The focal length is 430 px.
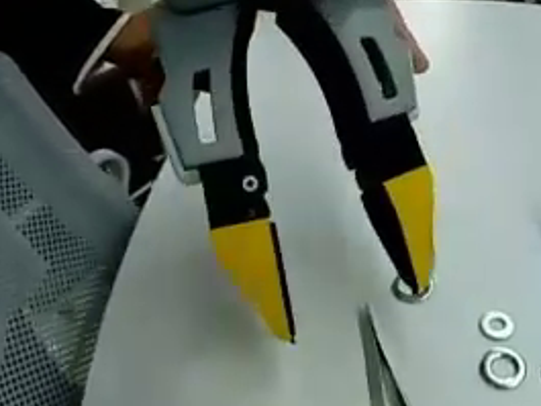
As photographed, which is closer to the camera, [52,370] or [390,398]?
[390,398]

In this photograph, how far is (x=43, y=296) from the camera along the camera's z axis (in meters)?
0.235

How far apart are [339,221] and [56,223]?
0.590 feet

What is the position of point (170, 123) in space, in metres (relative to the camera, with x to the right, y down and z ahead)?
(-0.036, -0.028, 0.146)

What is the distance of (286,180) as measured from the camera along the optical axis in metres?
0.278

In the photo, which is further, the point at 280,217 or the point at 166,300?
the point at 280,217

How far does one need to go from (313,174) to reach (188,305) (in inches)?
4.61

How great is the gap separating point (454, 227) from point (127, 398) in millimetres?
185

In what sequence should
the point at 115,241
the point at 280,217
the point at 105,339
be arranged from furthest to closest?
the point at 115,241
the point at 280,217
the point at 105,339

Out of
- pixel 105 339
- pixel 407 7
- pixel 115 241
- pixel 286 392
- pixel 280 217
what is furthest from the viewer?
pixel 407 7

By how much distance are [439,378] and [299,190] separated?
0.148 meters

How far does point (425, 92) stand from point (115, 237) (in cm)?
27.3

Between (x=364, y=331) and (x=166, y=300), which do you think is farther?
(x=166, y=300)

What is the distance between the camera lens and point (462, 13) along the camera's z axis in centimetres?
58.8

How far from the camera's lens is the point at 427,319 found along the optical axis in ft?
0.565

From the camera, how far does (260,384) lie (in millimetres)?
167

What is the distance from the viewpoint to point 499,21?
1.781ft

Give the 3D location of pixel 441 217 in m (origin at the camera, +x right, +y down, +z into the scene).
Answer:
(0.093, 0.007, 0.222)

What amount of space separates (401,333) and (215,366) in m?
0.083

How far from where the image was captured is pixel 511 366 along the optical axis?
14.3 cm

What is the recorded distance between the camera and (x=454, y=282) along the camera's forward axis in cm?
18.5

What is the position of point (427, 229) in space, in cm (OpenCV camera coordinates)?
(6.0, 1.0, 15.6)

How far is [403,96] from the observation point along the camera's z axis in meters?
0.156
